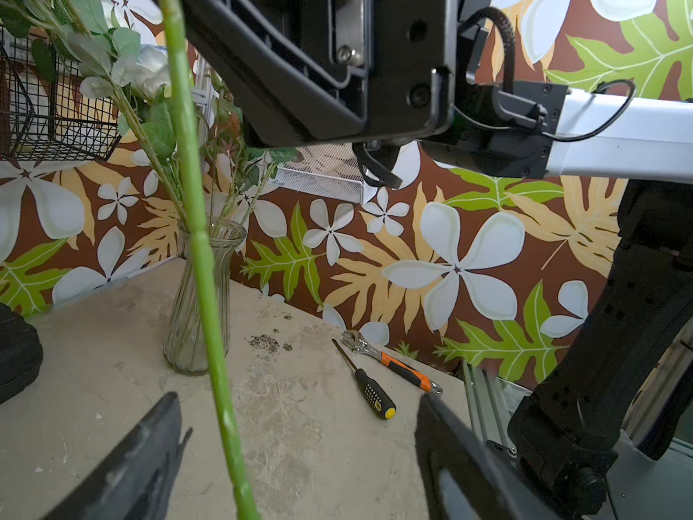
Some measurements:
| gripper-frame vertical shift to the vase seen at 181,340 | Down: 26.7cm |
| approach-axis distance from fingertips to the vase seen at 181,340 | 29.8cm |
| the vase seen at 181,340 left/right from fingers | Left: 17.8cm |
